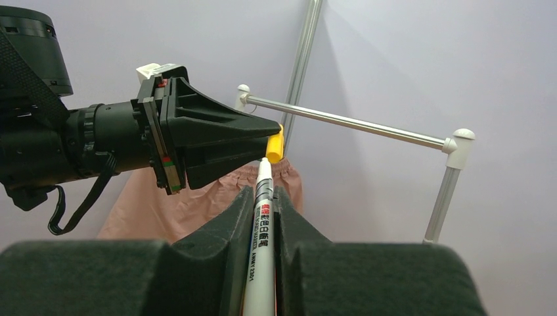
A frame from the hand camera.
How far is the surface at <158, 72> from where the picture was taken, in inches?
It's about 10.9 in away.
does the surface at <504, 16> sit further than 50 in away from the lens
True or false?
false
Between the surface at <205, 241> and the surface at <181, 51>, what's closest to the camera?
The surface at <205, 241> is nearer.
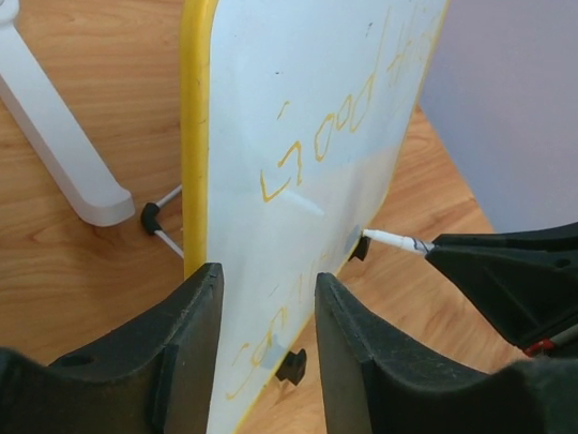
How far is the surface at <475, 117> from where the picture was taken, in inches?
It's about 30.6 in away.
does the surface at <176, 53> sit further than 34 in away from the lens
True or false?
false
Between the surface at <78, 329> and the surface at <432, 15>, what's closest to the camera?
The surface at <78, 329> is nearer.
